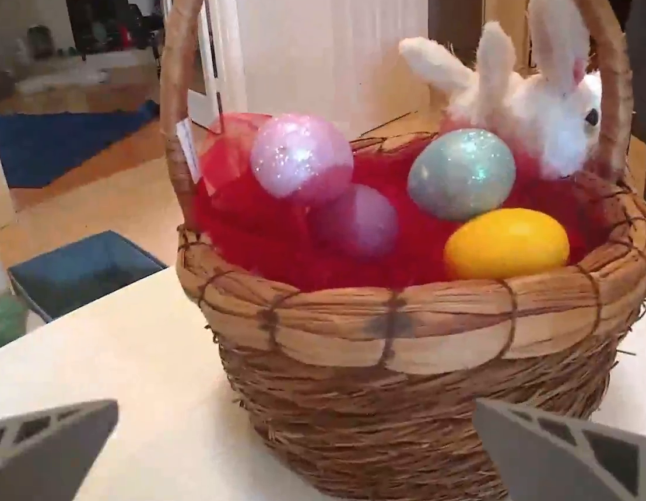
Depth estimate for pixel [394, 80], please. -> 3.613m.
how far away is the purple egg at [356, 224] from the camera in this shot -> 0.260m.
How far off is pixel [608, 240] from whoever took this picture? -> 0.250m.
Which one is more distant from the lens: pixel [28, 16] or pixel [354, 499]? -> Pixel [28, 16].
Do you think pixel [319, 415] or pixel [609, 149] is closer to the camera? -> Pixel [319, 415].
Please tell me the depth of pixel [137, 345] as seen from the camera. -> 0.395m.
